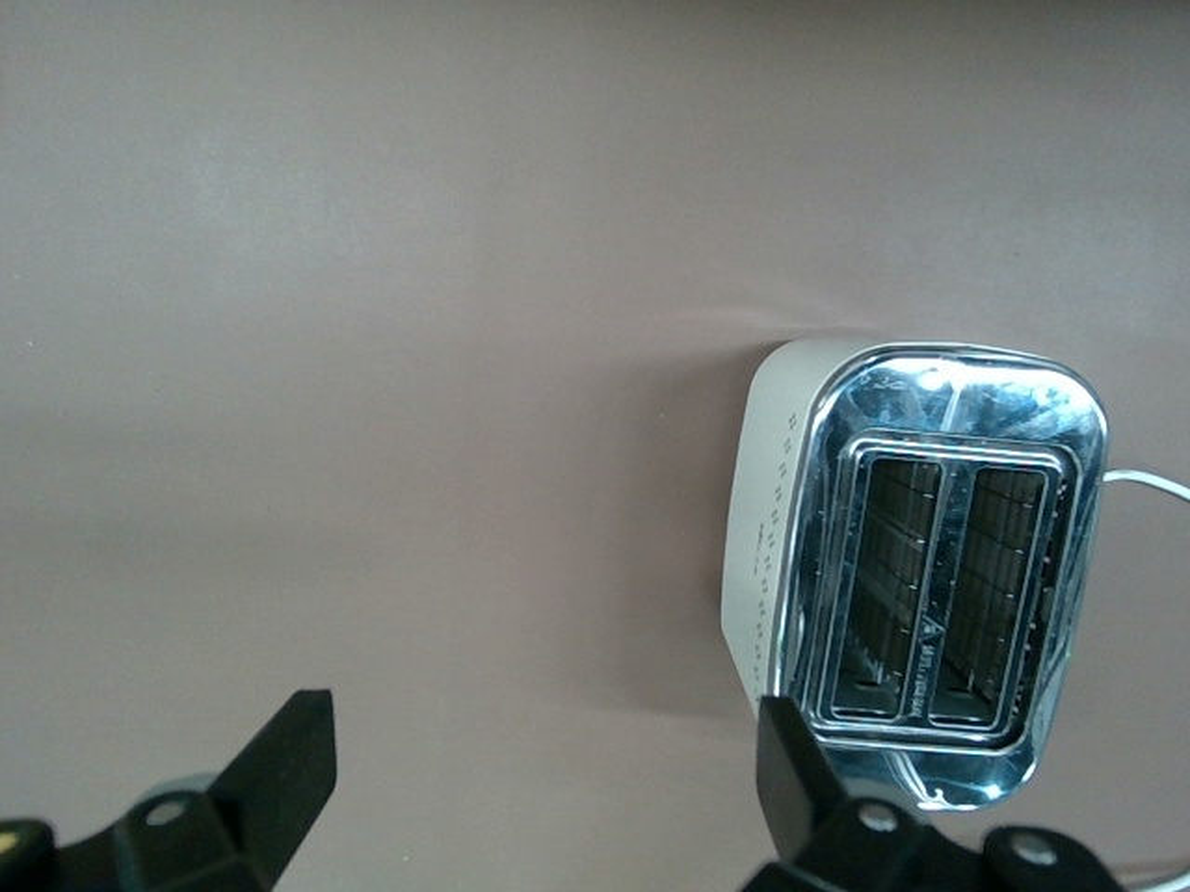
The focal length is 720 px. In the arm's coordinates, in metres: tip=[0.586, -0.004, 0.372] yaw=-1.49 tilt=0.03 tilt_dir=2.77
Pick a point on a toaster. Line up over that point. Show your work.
Toaster: pixel (930, 558)
Where the gripper would land: (587, 456)
Offset right in the picture ≈ 0.175 m
Offset up in the picture ≈ -0.026 m
Picture right, in the arm's axes = (cos(yaw), sin(yaw)) = (cos(-1.49), sin(-1.49)) = (0.081, -0.997)
Picture up, in the arm's axes = (-sin(yaw), cos(yaw)) = (0.997, 0.081)
Move = offset right × picture right + offset up × picture up = 0.175 × (0.081, -0.997) + (-0.026) × (0.997, 0.081) = (-0.012, -0.177) m
Goal = tip + move = (0.586, -0.004) + (-0.012, -0.177) = (0.574, -0.181) m
Distance to move = √((-0.012)² + (-0.177)²) = 0.177 m
Lined up to begin with (within 0.02 m)? 0.177 ≥ 0.02, so no
